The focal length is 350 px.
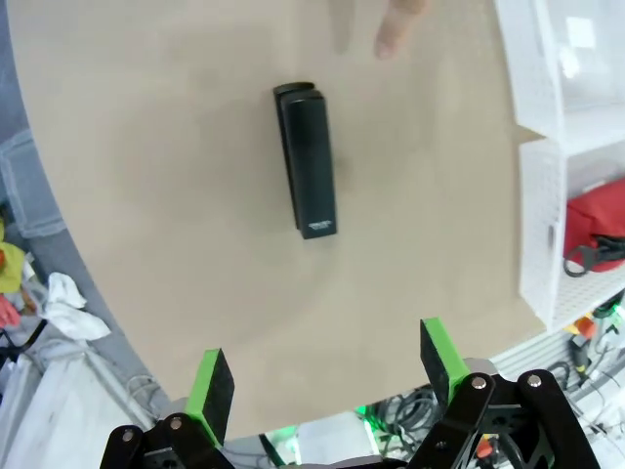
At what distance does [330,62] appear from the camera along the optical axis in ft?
0.839

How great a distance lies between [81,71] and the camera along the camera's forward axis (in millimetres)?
219

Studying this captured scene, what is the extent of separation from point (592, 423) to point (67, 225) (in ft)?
4.449

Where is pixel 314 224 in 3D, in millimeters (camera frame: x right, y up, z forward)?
(1, 12, 269)

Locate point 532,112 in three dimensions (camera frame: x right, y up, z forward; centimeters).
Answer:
(20.0, 11.6, 26.7)

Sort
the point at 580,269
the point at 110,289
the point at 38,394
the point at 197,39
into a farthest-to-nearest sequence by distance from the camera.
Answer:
the point at 38,394
the point at 580,269
the point at 110,289
the point at 197,39

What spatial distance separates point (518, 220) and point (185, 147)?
34.3 centimetres

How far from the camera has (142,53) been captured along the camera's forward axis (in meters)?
0.226

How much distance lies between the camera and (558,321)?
33.8 cm

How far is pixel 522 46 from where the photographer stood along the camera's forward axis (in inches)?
9.44

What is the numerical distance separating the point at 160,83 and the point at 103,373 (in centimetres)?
161.5

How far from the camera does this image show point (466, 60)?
0.886 ft

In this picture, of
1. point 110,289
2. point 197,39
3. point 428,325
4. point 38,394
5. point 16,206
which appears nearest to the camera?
point 428,325

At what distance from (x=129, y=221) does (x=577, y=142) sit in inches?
15.74

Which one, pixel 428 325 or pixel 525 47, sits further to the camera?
pixel 525 47

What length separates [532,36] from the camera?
0.219 m

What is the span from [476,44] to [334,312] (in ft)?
0.963

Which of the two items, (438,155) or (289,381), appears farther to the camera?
(289,381)

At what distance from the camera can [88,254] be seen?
282 mm

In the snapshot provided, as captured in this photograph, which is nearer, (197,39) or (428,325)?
(428,325)

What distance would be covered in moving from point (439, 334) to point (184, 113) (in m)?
0.238

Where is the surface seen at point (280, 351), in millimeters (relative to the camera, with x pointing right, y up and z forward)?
(-35, -118, 363)

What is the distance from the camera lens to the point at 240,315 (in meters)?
0.336
